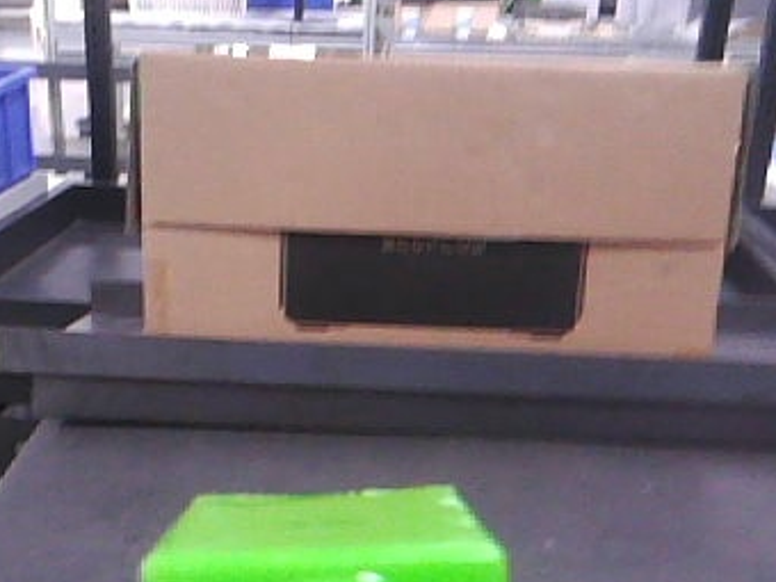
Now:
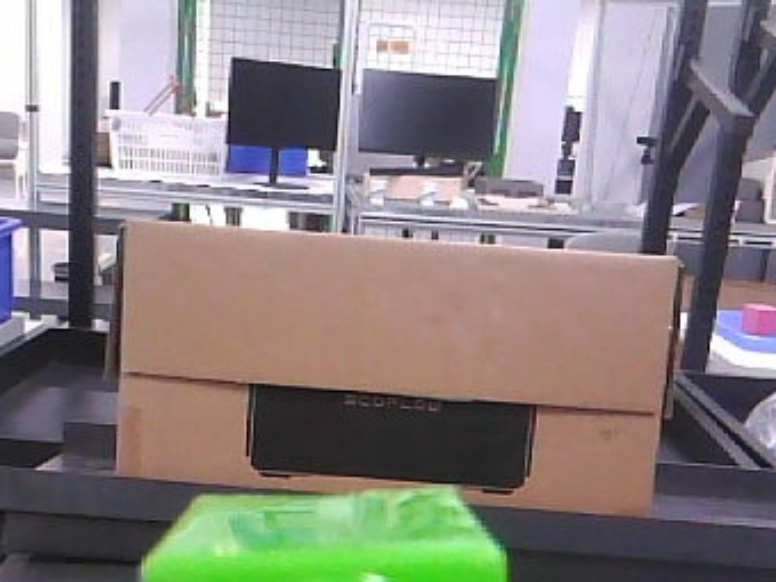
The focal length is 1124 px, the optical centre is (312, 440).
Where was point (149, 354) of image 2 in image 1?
[172, 203]
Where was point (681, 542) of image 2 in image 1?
[744, 383]
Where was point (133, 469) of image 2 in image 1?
[163, 326]
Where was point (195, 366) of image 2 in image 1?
[221, 214]
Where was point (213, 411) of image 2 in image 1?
[243, 263]
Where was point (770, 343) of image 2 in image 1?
out of view
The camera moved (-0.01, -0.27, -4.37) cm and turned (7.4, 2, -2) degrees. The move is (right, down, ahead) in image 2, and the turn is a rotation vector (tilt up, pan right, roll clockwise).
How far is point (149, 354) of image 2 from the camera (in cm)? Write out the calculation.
Same point in image 1: (172, 203)
Lens distortion: small
Corrected for the turn = (172, 203) rotated by (-7.4, -2, 2) degrees = (141, 345)
Shift in y = 345 - 354 = -9 px, too small to triangulate
Depth ≈ 93.3 cm
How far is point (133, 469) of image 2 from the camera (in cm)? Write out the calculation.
Same point in image 1: (163, 326)
Lens distortion: small
Corrected for the turn = (163, 326) rotated by (-7.4, -2, 2) degrees = (125, 466)
Shift in x = 125 - 133 = -8 px, too small to triangulate
Depth ≈ 95.3 cm
